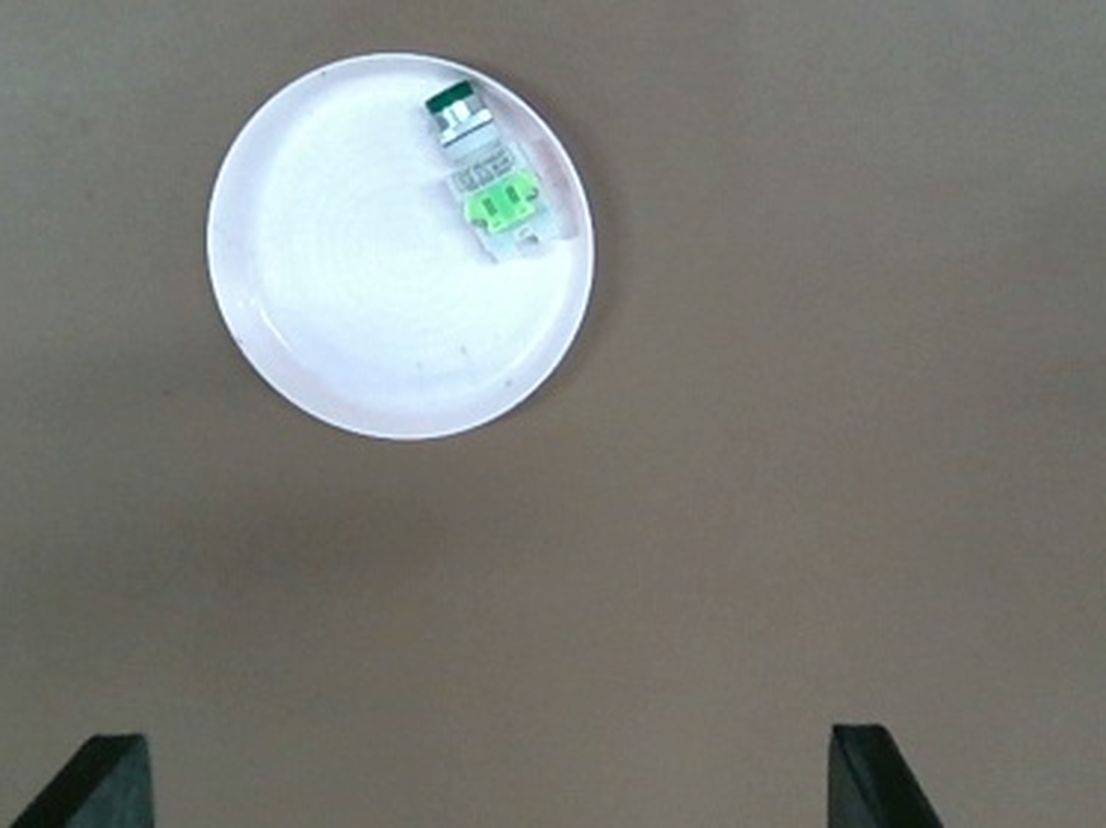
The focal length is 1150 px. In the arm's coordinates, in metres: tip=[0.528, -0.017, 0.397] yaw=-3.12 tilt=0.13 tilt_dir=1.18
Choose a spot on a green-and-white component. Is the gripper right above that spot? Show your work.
Green-and-white component: pixel (483, 175)
Spot straight below the gripper: (591, 282)
Error right in the image ≈ -0.048 m
Error up in the image ≈ 0.053 m
Image right, in the arm's axes = (cos(yaw), sin(yaw)) = (cos(-3.12), sin(-3.12)) = (-1.000, -0.022)
Image up, in the arm's axes = (-sin(yaw), cos(yaw)) = (0.022, -1.000)
Move = error right × image right + error up × image up = -0.048 × (-1.000, -0.022) + 0.053 × (0.022, -1.000) = (0.049, -0.052) m
New position = tip + move = (0.528, -0.017) + (0.049, -0.052) = (0.577, -0.069) m
Distance to move = √(0.049² + (-0.052)²) = 0.071 m
Lined up (within 0.02 m)? 0.071 ≥ 0.02, so no
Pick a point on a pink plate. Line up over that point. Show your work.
Pink plate: pixel (326, 264)
Spot straight below the gripper: (591, 282)
Error right in the image ≈ -0.130 m
Error up in the image ≈ 0.009 m
Image right, in the arm's axes = (cos(yaw), sin(yaw)) = (cos(-3.12), sin(-3.12)) = (-1.000, -0.022)
Image up, in the arm's axes = (-sin(yaw), cos(yaw)) = (0.022, -1.000)
Move = error right × image right + error up × image up = -0.130 × (-1.000, -0.022) + 0.009 × (0.022, -1.000) = (0.130, -0.006) m
New position = tip + move = (0.528, -0.017) + (0.130, -0.006) = (0.658, -0.023) m
Distance to move = √(0.130² + (-0.006)²) = 0.130 m
Lined up already (within 0.02 m)? 0.130 ≥ 0.02, so no
